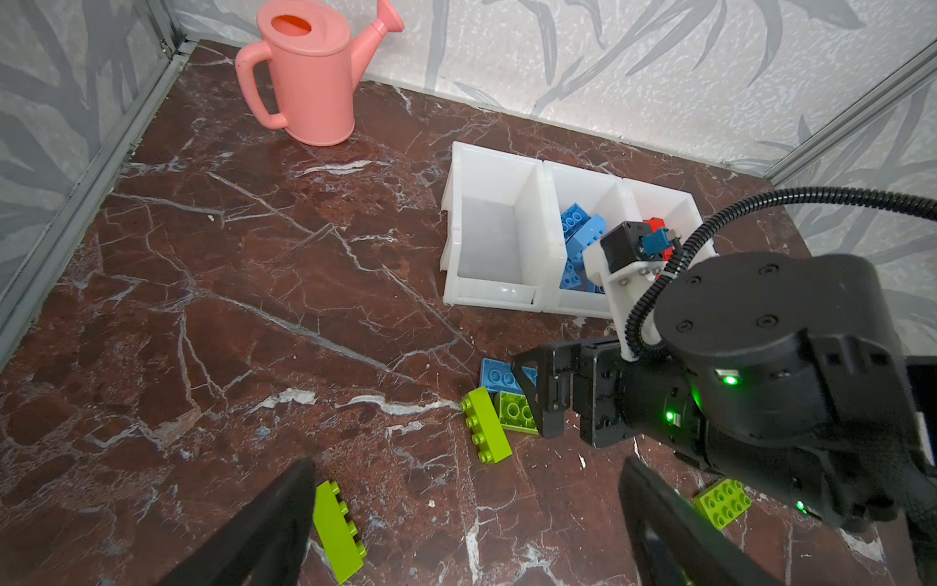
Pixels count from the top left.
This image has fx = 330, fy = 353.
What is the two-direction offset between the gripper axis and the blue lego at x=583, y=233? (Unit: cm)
right by 15.5 and down by 3.8
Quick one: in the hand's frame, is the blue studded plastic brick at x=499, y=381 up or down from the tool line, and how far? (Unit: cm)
down by 15.5
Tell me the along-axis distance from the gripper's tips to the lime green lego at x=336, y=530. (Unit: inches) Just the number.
3.5
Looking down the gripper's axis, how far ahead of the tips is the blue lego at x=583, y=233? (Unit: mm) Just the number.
343
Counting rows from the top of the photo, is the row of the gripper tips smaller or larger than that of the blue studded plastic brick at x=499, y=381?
Larger
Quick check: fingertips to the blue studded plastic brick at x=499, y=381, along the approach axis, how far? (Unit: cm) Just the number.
21.8
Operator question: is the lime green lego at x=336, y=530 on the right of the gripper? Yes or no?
No
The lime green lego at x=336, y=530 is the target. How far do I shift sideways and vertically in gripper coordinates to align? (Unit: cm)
left by 9.7 and down by 17.7
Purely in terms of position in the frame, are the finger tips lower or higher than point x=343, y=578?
Higher
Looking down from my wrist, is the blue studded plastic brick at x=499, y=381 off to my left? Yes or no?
No
